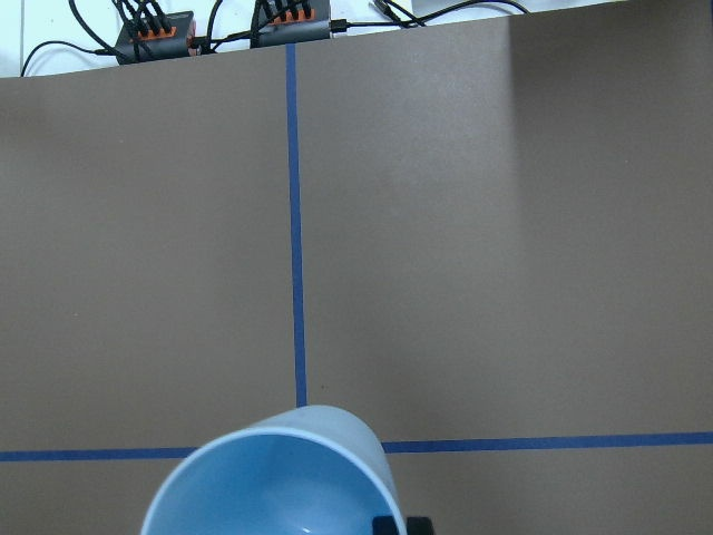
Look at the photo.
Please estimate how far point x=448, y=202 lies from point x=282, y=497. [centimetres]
32.2
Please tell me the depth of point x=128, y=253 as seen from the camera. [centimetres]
52.0
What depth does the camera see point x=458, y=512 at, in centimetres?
45.6
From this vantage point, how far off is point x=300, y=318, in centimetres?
49.1
